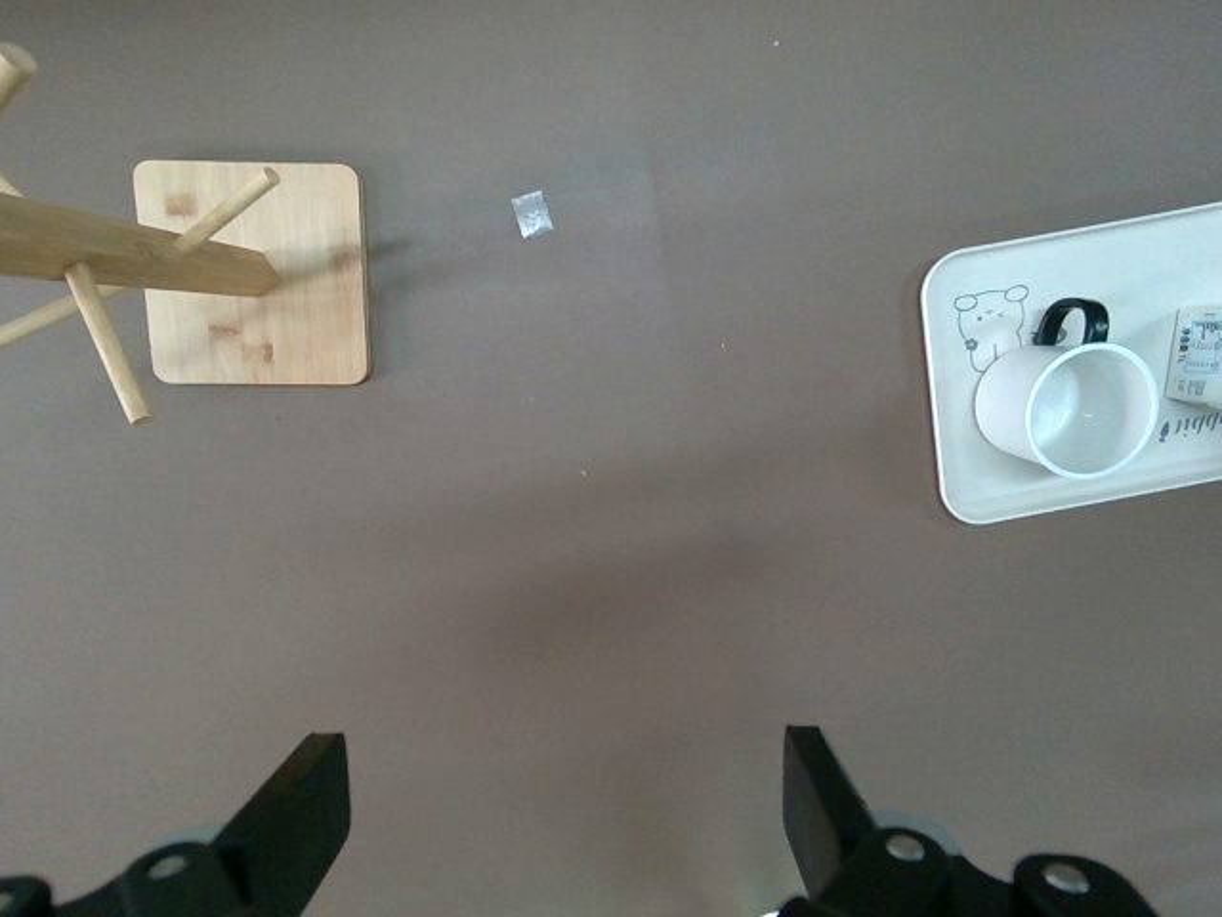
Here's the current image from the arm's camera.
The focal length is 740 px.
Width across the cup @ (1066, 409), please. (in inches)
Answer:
4.3 in.
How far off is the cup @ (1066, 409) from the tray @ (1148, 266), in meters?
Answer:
0.124 m.
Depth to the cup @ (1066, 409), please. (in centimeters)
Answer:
59.4 cm.
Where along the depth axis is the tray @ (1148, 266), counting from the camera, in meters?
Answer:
0.574 m.
